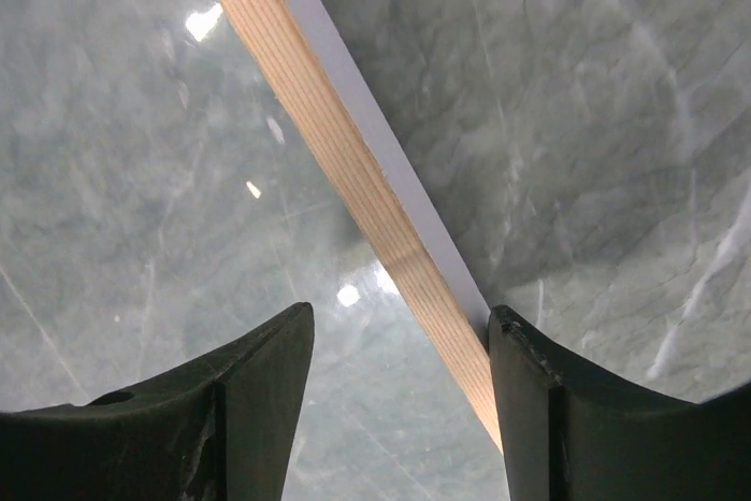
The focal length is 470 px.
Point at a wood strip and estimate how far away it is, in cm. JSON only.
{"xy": [451, 316], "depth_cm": 14.2}
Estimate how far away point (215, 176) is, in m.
0.161
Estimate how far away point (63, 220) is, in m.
0.185
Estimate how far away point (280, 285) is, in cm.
18.0
